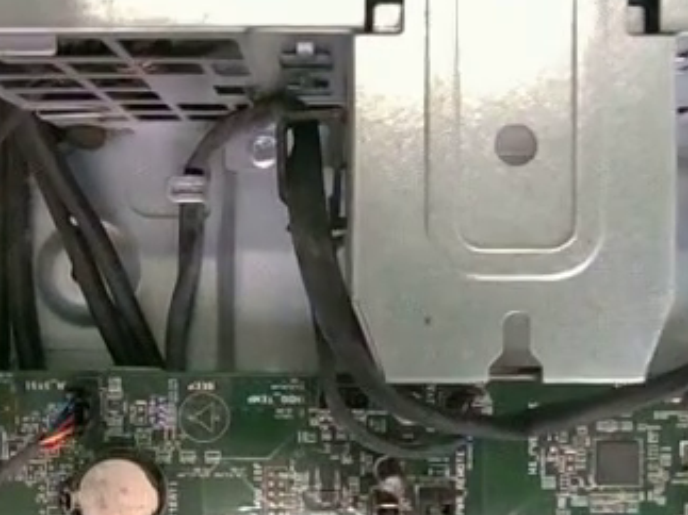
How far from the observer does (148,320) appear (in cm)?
22.3

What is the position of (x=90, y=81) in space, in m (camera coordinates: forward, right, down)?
(0.167, -0.050, -0.035)

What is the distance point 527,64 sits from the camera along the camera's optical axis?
127 mm

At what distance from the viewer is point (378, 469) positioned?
0.21 meters

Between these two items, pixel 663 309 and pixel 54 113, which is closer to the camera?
pixel 663 309

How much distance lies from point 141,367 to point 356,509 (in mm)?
66

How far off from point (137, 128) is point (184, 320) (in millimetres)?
52

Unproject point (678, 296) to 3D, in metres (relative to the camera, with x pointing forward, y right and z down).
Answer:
(0.224, 0.088, 0.010)

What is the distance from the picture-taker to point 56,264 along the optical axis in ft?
0.73

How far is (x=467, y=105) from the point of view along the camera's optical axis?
127 mm

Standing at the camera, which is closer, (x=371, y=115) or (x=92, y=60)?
(x=371, y=115)

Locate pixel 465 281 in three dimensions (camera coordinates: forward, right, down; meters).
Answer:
(0.127, 0.018, 0.004)

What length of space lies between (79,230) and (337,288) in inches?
4.08

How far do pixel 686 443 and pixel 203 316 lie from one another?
12.6 cm

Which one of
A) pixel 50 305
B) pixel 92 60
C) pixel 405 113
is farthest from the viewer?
pixel 50 305

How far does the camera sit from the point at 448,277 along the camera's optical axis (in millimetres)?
127

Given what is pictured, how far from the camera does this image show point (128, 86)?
0.17 metres

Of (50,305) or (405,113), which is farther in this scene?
(50,305)

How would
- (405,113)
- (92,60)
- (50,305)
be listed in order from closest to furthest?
(405,113)
(92,60)
(50,305)

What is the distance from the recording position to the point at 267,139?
218mm

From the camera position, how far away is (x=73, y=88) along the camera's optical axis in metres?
0.17

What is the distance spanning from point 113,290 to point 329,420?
64mm
